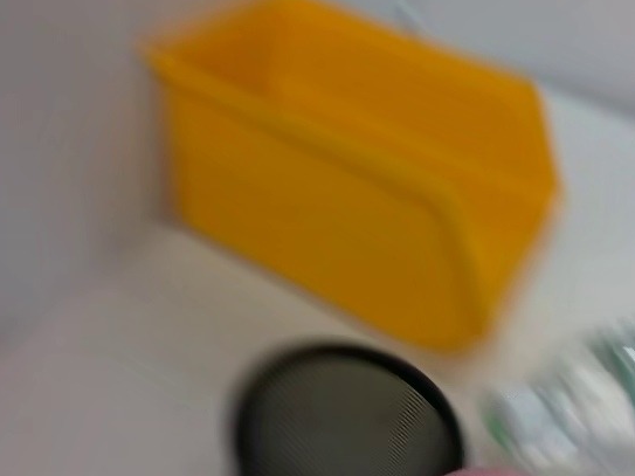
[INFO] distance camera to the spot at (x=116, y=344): 39.2 centimetres
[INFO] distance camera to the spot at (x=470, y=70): 44.9 centimetres
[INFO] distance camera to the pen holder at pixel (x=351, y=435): 29.0 centimetres
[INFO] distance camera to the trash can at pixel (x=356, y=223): 38.9 centimetres
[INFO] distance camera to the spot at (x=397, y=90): 48.1 centimetres
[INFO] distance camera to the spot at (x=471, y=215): 48.6 centimetres
